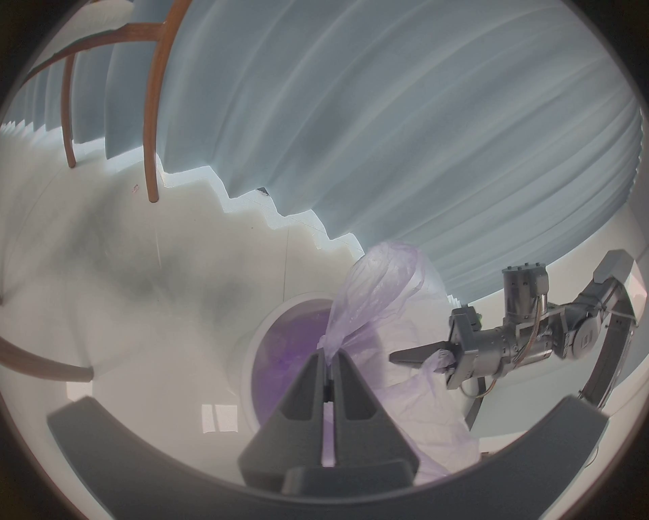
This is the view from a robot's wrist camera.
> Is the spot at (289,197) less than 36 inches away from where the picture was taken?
Yep
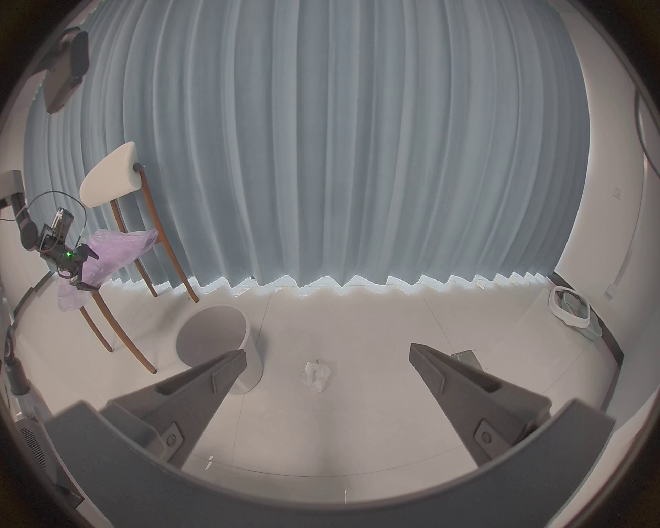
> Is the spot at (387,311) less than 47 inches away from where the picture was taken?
Yep
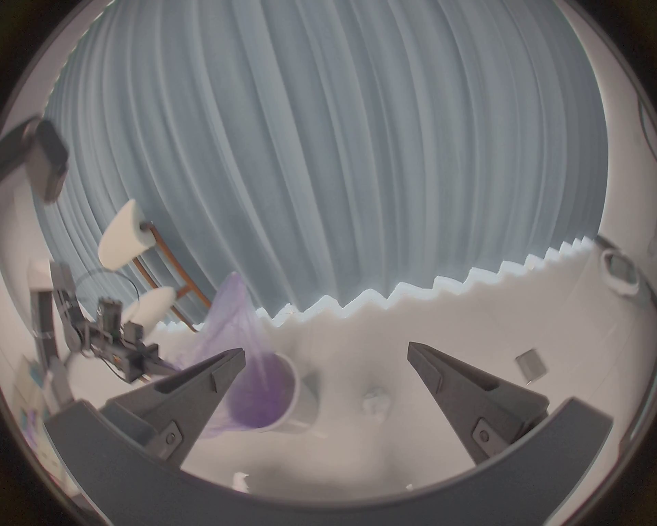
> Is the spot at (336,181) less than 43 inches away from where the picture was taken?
Yep
